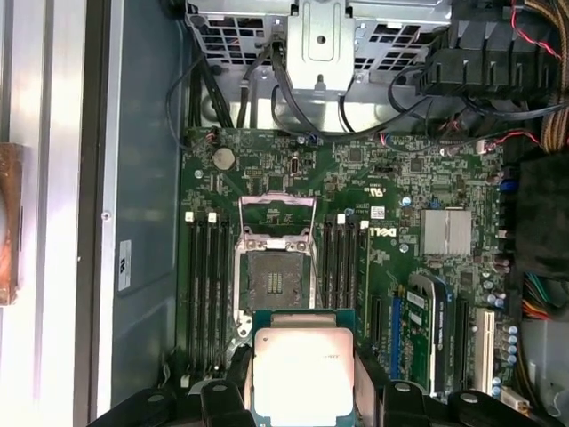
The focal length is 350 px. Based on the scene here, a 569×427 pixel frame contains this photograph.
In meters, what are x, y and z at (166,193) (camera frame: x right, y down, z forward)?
(-0.097, -0.021, 0.294)

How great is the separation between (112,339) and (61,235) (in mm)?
218

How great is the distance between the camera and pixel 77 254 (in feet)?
0.58

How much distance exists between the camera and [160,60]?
0.26 meters

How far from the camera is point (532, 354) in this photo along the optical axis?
32.1 centimetres

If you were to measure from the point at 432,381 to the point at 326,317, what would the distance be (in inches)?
6.33

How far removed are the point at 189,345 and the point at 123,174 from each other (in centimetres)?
19.6

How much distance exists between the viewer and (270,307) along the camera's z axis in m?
0.33

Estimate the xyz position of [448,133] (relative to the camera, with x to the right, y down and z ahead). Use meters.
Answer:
(0.155, -0.079, 0.328)

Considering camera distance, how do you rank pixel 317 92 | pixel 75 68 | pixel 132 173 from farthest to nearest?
pixel 75 68 > pixel 317 92 > pixel 132 173

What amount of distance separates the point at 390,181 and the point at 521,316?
0.556 ft

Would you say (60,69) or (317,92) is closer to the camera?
(317,92)

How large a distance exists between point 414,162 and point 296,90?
14.5cm

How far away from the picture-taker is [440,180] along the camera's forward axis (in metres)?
0.33

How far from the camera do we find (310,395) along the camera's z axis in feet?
0.49

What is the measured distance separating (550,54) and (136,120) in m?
0.29

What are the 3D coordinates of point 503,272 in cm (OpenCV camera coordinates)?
(21.0, 5.2, 33.3)

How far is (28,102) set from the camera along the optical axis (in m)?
0.35

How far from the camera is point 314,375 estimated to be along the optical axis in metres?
0.15

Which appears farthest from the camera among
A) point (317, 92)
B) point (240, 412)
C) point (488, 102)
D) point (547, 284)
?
point (488, 102)

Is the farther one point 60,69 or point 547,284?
point 60,69

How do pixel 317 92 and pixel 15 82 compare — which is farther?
pixel 15 82

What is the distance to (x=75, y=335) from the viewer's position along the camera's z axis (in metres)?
0.18
